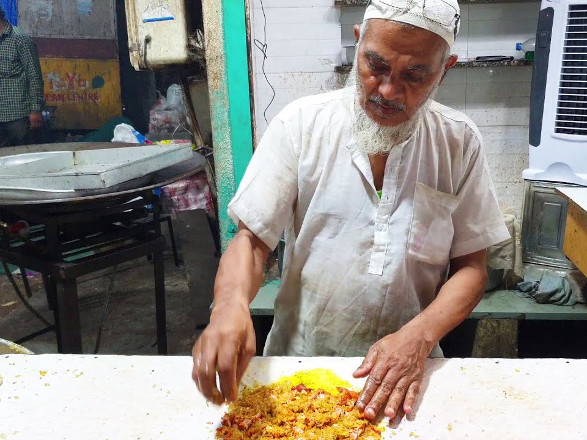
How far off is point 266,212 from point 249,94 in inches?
104

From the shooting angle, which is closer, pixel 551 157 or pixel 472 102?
pixel 551 157

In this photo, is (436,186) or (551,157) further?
(551,157)

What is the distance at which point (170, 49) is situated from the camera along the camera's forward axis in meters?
4.32

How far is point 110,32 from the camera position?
601cm

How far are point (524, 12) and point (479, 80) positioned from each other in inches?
22.6

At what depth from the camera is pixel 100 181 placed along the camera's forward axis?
273cm

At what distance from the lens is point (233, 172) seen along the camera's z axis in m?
4.26

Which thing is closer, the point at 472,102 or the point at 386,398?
the point at 386,398

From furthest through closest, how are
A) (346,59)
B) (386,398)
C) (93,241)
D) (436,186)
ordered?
(346,59)
(93,241)
(436,186)
(386,398)

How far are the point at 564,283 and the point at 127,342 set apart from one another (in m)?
3.26

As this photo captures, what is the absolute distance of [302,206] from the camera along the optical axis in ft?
5.77

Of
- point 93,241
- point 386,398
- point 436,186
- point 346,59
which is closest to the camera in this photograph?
point 386,398

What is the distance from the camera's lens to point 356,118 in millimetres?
1643

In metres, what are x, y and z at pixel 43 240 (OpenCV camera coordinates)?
(-1.45, 0.12, 3.13)

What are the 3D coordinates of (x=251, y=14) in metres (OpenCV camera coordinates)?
(-0.32, -1.56, 4.03)

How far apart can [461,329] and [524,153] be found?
1910mm

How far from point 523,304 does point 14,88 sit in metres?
5.50

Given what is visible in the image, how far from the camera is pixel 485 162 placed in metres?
1.74

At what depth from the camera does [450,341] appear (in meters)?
2.87

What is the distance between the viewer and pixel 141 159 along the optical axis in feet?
9.70

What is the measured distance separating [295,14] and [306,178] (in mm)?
2739

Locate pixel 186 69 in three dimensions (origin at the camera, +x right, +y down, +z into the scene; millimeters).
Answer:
(-970, -1370, 4855)
